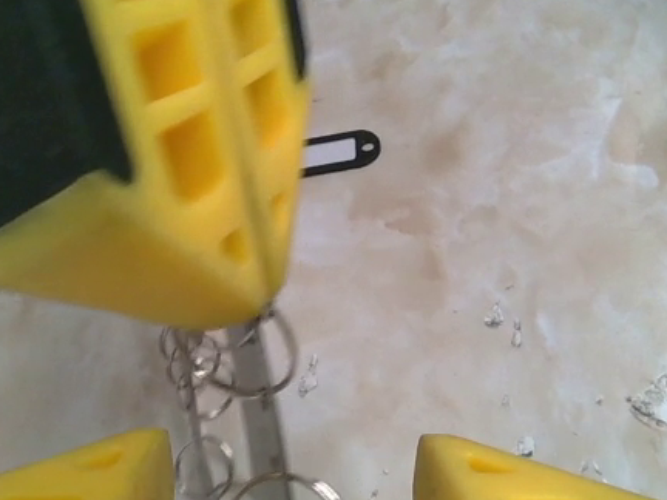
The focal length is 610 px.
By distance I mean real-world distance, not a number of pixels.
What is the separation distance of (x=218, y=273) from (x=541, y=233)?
0.190m

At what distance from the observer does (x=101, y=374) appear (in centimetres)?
25.5

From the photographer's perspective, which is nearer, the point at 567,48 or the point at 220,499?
the point at 220,499

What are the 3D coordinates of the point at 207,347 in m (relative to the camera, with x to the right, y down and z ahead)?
(-0.052, 0.040, 0.247)

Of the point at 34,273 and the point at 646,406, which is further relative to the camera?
the point at 646,406

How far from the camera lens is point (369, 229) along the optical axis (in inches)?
10.29

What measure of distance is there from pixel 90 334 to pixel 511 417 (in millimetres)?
181

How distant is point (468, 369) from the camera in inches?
8.57

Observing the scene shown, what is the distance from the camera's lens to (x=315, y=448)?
0.215 metres

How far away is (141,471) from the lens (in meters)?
0.076

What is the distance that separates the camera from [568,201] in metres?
0.245

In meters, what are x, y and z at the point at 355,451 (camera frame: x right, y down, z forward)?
(0.007, 0.069, 0.211)

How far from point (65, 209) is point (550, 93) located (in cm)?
25.8

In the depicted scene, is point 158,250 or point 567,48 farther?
point 567,48

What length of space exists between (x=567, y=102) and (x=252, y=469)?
20.2 centimetres

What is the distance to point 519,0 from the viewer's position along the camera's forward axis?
31.8 cm

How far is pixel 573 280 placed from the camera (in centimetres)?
22.6

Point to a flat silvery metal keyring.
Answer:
(253, 398)
